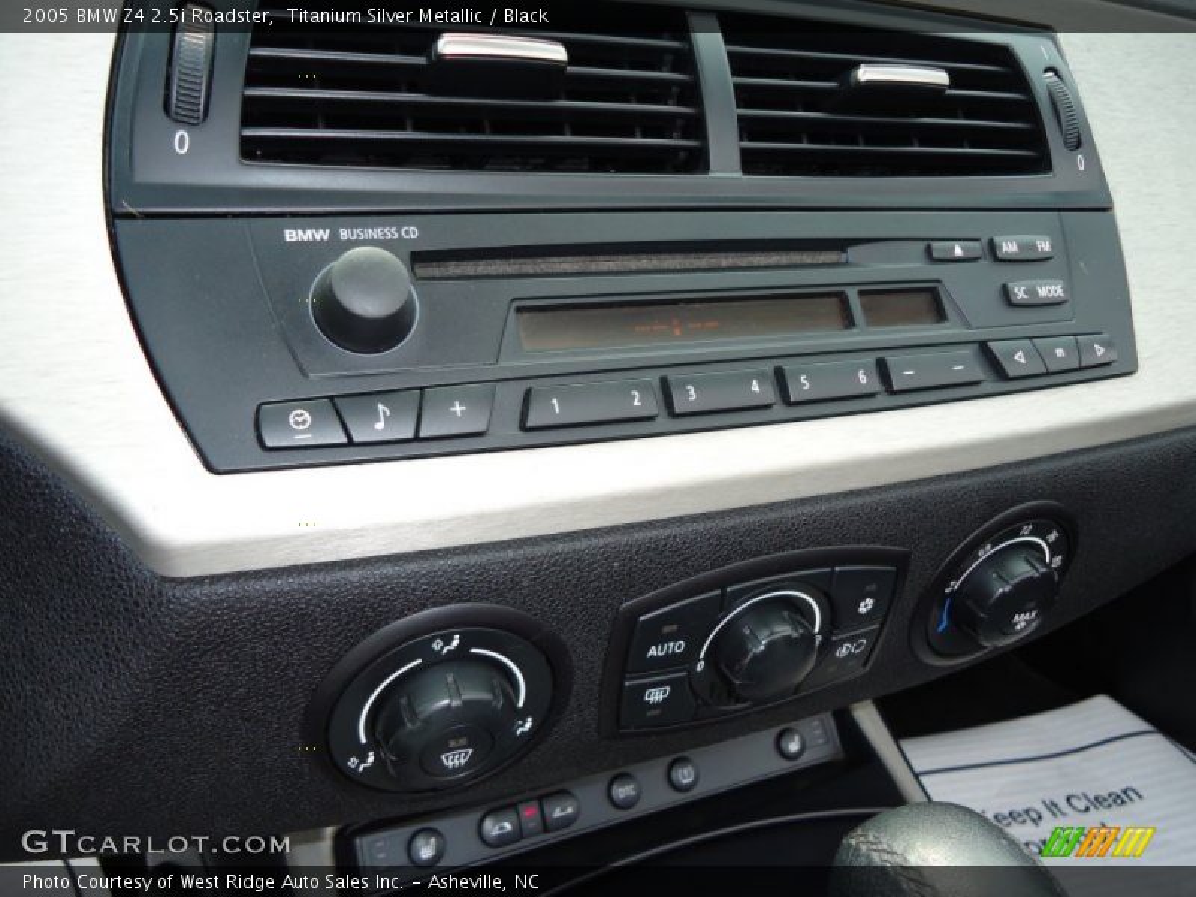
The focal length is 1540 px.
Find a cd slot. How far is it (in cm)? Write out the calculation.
Pixel: (621, 259)
Edge pixels: (411, 265), (845, 253)
Apparent span = sqrt((845 - 411)^2 + (265 - 253)^2) = 434 px
Physical span: about 11.8 cm
Distance from the camera = focal length * physical span / apparent span = 1540 * 11.8 / 434 = 41.9 cm
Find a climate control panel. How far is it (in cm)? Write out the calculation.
Pixel: (748, 636)
Edge pixels: (607, 689), (900, 579)
Apparent span = sqrt((900 - 607)^2 + (689 - 579)^2) = 313 px
Physical span: about 9.0 cm
Distance from the camera = focal length * physical span / apparent span = 1540 * 9.0 / 313 = 44.3 cm
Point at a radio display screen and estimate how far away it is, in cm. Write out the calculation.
Pixel: (677, 320)
Edge pixels: (519, 329), (848, 311)
Apparent span = sqrt((848 - 519)^2 + (329 - 311)^2) = 329 px
Physical span: about 9.0 cm
Distance from the camera = focal length * physical span / apparent span = 1540 * 9.0 / 329 = 42.1 cm
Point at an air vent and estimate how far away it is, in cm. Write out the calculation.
Pixel: (878, 117)
Edge pixels: (734, 84), (1039, 126)
Apparent span = sqrt((1039 - 734)^2 + (126 - 84)^2) = 308 px
Physical span: about 9.2 cm
Distance from the camera = focal length * physical span / apparent span = 1540 * 9.2 / 308 = 46.0 cm
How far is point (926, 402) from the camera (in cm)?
44.2
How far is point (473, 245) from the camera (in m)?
0.398
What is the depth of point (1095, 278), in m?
0.487
